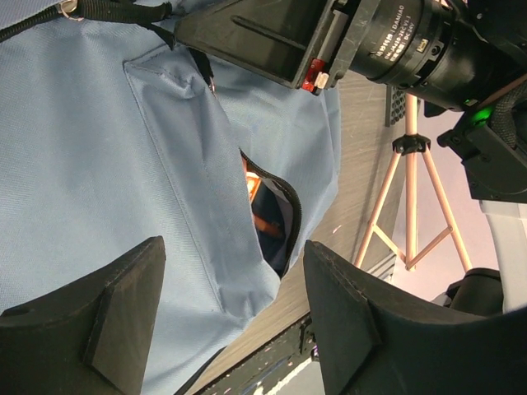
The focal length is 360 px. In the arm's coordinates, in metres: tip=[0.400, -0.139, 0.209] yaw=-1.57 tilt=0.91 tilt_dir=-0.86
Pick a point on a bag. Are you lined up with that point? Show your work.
Bag: pixel (54, 156)
Where the gripper would land if it went straight down: (107, 185)
Gap right in the image ≈ -0.028 m
Gap up in the image ≈ 0.023 m
Image right, in the arm's axes = (cos(yaw), sin(yaw)) = (cos(-1.57), sin(-1.57)) = (0.001, -1.000)
Image up, in the arm's axes = (-sin(yaw), cos(yaw)) = (1.000, 0.001)
Move = gap right × image right + gap up × image up = -0.028 × (0.001, -1.000) + 0.023 × (1.000, 0.001) = (0.023, 0.028) m
Target = tip + move = (0.400, -0.139) + (0.023, 0.028) = (0.423, -0.111) m
Length of the move = √(0.023² + 0.028²) = 0.036 m
Lined up (within 0.02 m)? 0.036 ≥ 0.02, so no
